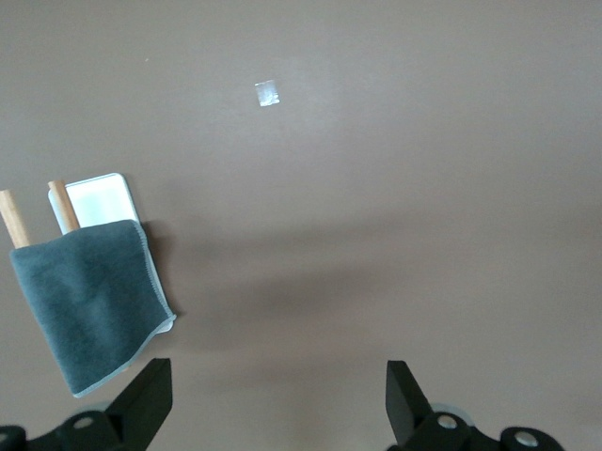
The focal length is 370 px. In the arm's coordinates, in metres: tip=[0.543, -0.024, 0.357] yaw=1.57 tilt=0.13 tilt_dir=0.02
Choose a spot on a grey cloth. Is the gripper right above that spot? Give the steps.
Grey cloth: at (92, 291)
Spot straight below the gripper: (295, 216)
Offset right in the picture ≈ -0.239 m
Offset up in the picture ≈ -0.062 m
Picture right, in the arm's axes = (cos(yaw), sin(yaw)) = (cos(1.57), sin(1.57)) = (0.001, 1.000)
Picture up, in the arm's axes = (-sin(yaw), cos(yaw)) = (-1.000, 0.001)
Move = offset right · picture right + offset up · picture up = -0.239 · (0.001, 1.000) + (-0.062) · (-1.000, 0.001) = (0.062, -0.239) m
New position = tip + move = (0.543, -0.024) + (0.062, -0.239) = (0.605, -0.263) m
Length of the move = √(0.062² + (-0.239)²) = 0.247 m
Lined up (within 0.02 m)? 0.247 ≥ 0.02, so no
